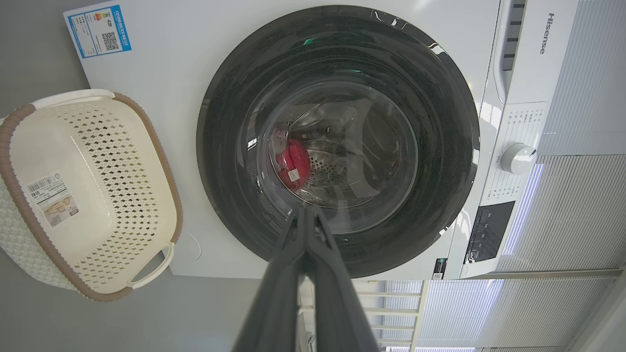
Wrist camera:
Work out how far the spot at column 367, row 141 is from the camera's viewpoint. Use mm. approximately 437 millimetres
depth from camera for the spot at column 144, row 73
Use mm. approximately 368 millimetres
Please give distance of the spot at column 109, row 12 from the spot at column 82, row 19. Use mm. approximately 54 millimetres
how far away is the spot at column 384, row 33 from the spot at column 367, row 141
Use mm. approximately 189 millimetres
